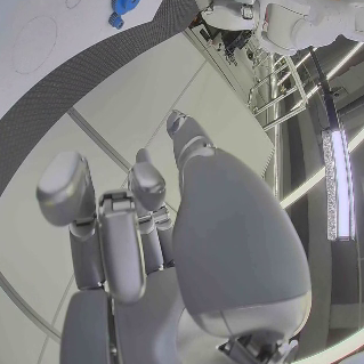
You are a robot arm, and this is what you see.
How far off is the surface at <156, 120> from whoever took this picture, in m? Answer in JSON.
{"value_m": 1.072}
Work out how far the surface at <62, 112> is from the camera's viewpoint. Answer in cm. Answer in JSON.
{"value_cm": 26.6}
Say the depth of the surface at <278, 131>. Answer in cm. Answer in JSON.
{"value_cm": 240.7}
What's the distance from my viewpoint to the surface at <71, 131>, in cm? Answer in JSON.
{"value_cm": 78.9}
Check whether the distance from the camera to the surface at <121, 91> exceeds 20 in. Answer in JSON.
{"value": true}
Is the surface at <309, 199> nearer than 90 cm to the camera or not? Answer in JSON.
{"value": false}
